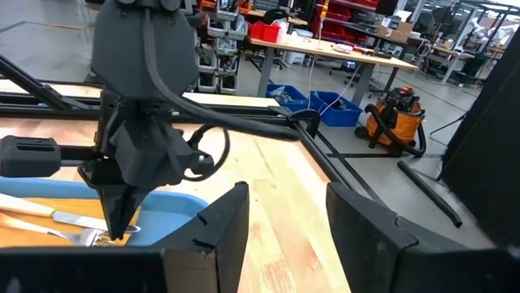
After a 10cm push forward along its pointing axis, is the end effector still shy of the knife at (45, 213)?
Answer:
Yes.
I want to know the distance between the gripper fingertips and the fork at (81, 237).
Answer:
31.0cm.
Figure out whether the knife at (45, 213) lies left or right of the hand.
Answer:
Left.
